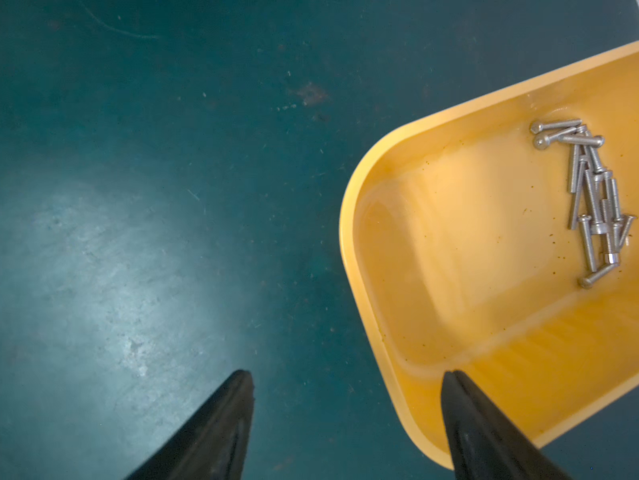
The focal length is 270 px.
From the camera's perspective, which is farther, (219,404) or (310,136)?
(310,136)

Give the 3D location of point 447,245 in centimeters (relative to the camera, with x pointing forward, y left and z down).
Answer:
(19.5, -9.6, 0.4)

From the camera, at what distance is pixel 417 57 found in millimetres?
203

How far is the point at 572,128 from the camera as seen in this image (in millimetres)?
205

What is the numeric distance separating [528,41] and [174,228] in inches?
12.25

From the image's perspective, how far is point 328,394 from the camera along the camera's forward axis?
18.9 cm

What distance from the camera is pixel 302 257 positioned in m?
0.190

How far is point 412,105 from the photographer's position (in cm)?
20.2

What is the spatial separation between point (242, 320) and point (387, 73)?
7.78 inches

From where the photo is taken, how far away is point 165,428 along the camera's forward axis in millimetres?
176

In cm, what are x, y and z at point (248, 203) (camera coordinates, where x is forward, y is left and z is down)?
(18.7, 4.8, -2.3)

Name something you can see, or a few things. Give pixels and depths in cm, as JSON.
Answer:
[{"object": "screws", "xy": [592, 195], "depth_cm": 20.7}]

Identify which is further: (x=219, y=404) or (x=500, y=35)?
(x=500, y=35)

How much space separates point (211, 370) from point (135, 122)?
0.516ft

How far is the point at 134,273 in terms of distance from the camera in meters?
0.177

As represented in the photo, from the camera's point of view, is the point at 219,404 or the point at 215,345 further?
the point at 215,345

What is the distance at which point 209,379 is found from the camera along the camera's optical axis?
18.0cm

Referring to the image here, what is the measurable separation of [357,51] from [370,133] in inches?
2.27
